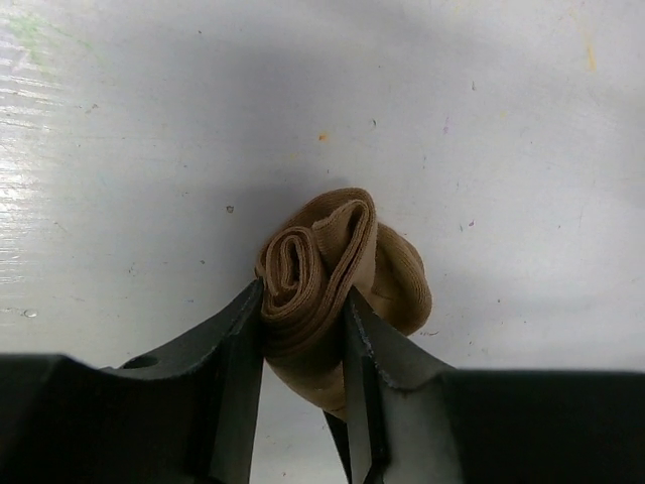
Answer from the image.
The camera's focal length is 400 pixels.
Prompt: What is the depth value of the spot at (x=596, y=102)? A rough figure will do.
Response: ~20 centimetres

Prompt: What's the distance to the spot at (x=136, y=147) from the camera position? A rough figure will do.
Response: ~12 centimetres

Prompt: Okay, the spot at (x=302, y=144) versus the spot at (x=275, y=452): which one's closer to the camera?
Response: the spot at (x=302, y=144)

Prompt: Find the difference in distance from the camera, the spot at (x=397, y=117) versus the spot at (x=361, y=422). A rough figure will do.
Response: ~7 centimetres

Prompt: Could you estimate how far the spot at (x=420, y=137) is from the camera? A rough figure will do.
Response: ~17 centimetres

Prompt: distance from the spot at (x=302, y=144) to the spot at (x=361, y=422)? A rough figure will do.
Response: ~10 centimetres

